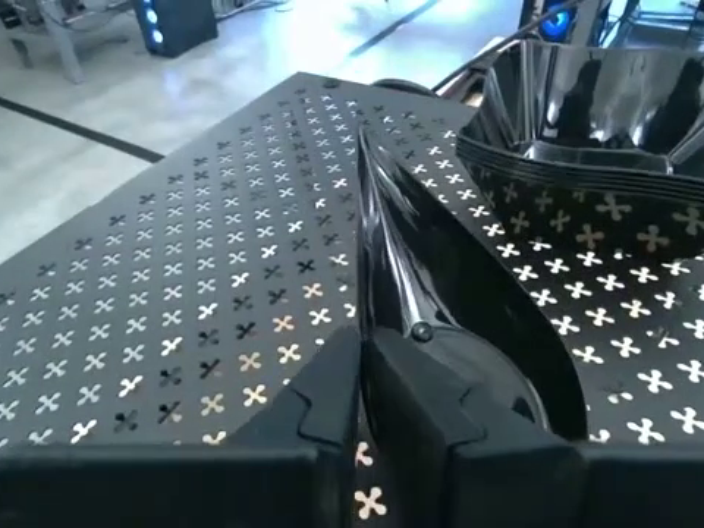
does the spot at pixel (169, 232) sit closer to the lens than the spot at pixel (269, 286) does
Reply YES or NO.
NO.
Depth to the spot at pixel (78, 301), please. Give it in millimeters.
147
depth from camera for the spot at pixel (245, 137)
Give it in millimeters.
222
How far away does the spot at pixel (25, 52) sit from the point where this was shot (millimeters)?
3037
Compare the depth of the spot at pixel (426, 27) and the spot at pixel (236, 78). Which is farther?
spot at pixel (426, 27)
